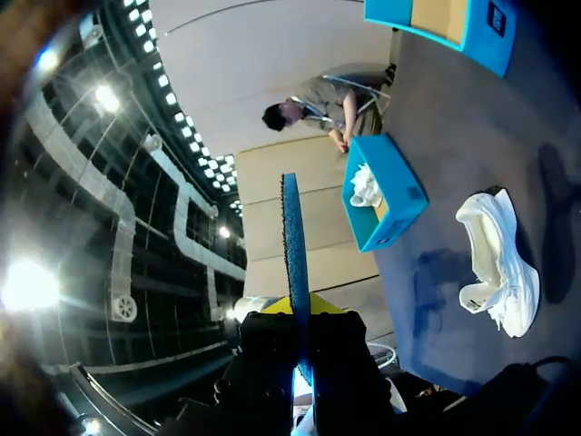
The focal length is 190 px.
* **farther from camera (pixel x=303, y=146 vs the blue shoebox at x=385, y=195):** Pixel x=303, y=146.
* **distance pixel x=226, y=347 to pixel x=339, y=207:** 5.97 metres.
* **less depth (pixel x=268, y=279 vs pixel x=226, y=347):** Pixel x=268, y=279.
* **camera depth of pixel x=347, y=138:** 1.26 metres.
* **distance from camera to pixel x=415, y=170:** 0.49 metres.
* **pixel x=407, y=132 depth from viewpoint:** 0.47 metres.
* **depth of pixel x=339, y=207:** 2.62 metres.
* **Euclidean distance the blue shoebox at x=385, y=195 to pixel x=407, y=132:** 0.23 metres.
